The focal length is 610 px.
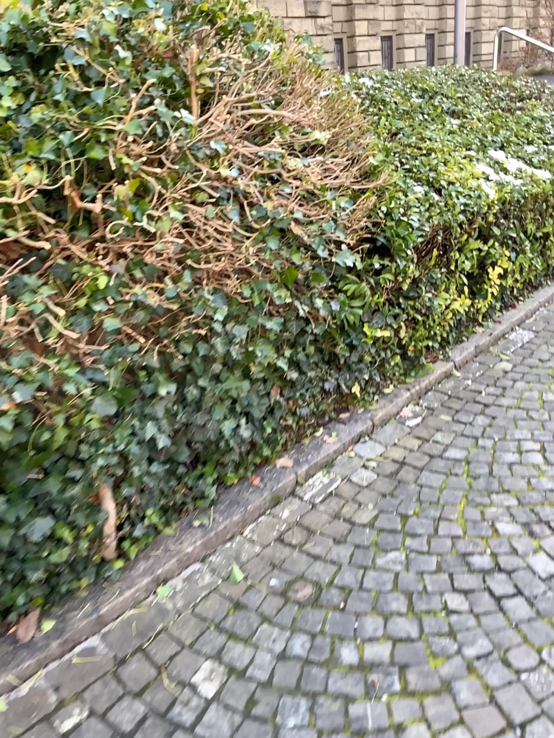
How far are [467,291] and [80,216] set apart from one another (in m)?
2.51

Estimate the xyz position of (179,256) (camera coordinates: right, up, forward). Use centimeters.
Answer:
(-33, 35, 206)

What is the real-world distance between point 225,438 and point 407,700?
112cm

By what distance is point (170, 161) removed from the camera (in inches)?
84.1

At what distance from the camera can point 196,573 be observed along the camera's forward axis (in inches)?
85.4

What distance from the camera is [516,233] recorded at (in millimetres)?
4016

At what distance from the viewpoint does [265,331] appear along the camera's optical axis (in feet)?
8.03

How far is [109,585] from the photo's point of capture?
2.07m

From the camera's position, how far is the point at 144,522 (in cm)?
218

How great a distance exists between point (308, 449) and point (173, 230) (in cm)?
121

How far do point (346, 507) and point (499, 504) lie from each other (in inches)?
23.3

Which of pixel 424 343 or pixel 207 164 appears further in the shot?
pixel 424 343

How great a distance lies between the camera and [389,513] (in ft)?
7.91

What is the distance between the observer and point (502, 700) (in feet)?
5.38

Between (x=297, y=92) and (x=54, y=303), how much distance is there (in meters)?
1.51

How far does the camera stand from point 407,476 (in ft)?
8.63

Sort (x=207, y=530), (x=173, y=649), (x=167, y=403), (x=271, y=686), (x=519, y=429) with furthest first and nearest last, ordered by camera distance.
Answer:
(x=519, y=429) → (x=207, y=530) → (x=167, y=403) → (x=173, y=649) → (x=271, y=686)

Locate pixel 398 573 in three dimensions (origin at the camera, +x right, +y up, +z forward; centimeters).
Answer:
(42, -73, 211)

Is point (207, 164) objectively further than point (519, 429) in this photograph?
No

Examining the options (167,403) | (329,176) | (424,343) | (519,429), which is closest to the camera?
(167,403)

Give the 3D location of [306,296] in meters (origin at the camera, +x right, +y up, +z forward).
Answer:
(0.13, 0.27, 2.61)

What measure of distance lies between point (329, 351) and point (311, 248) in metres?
0.52
